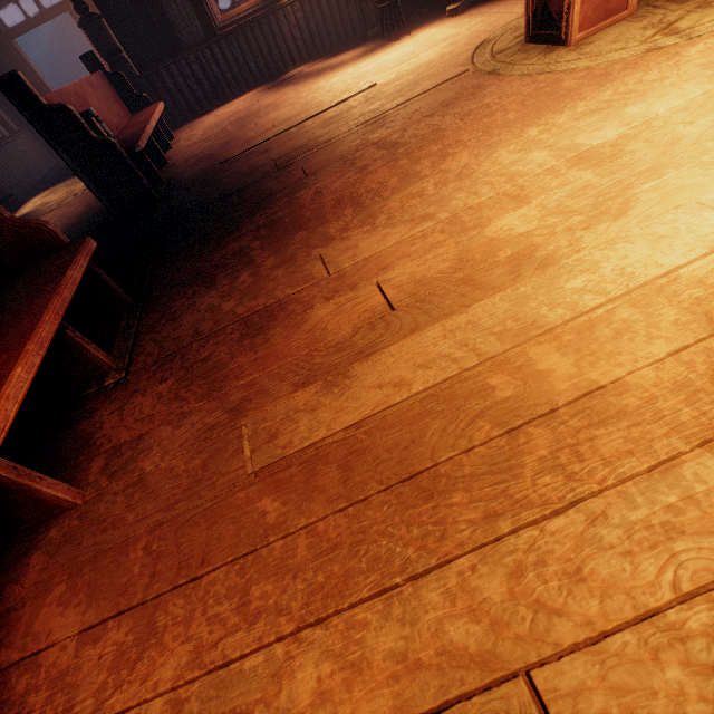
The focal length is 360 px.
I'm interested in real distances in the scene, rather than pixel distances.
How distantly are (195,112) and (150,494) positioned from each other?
7.51 m

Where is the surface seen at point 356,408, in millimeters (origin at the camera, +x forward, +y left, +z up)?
(1304, 2, -189)

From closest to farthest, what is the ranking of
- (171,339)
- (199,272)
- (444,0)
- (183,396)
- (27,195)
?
(183,396) < (171,339) < (199,272) < (444,0) < (27,195)

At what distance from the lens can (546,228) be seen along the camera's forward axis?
161 cm

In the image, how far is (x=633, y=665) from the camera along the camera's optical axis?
0.71 meters

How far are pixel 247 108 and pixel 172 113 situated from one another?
1863 mm

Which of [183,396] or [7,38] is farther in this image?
[7,38]

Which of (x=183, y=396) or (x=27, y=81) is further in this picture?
(x=27, y=81)

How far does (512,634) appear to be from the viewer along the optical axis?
798mm

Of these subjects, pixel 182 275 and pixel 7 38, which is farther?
pixel 7 38

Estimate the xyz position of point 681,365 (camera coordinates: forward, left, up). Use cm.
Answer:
(104, -95, -2)

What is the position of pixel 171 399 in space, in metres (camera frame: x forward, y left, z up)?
(1.70, 0.89, -0.21)

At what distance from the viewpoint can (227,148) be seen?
4.43 metres

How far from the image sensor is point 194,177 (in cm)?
407

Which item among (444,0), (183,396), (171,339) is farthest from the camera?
(444,0)

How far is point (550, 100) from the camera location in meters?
2.39

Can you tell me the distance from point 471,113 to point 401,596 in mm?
3112

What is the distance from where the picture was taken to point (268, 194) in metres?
2.99

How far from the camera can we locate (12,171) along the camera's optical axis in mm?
7750

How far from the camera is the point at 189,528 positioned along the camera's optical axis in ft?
4.05

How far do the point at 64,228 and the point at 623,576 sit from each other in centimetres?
616

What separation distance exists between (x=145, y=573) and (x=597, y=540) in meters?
1.34

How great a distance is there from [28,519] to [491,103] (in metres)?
3.66
